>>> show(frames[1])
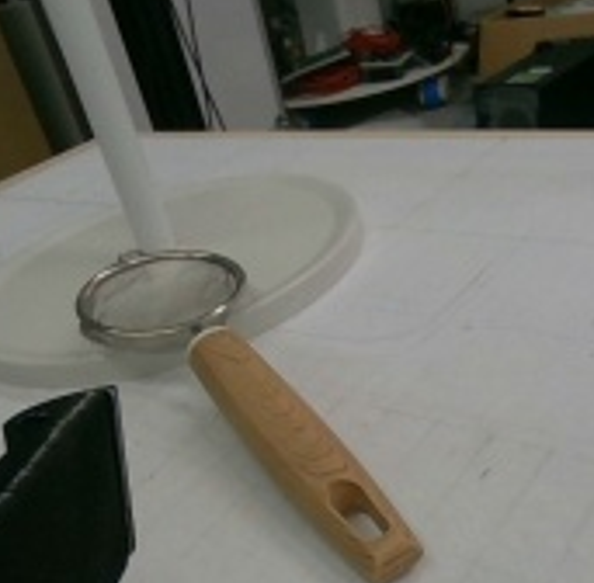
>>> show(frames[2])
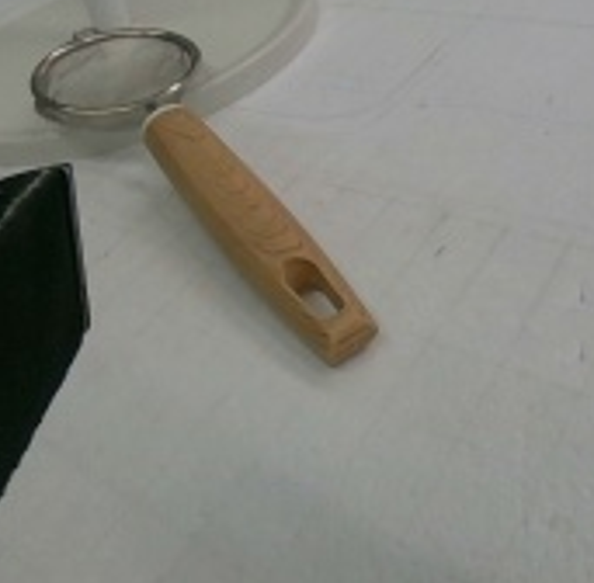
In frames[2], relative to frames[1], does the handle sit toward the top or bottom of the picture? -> top
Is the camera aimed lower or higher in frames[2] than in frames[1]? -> lower
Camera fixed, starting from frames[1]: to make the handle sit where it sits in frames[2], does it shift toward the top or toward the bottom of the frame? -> toward the top
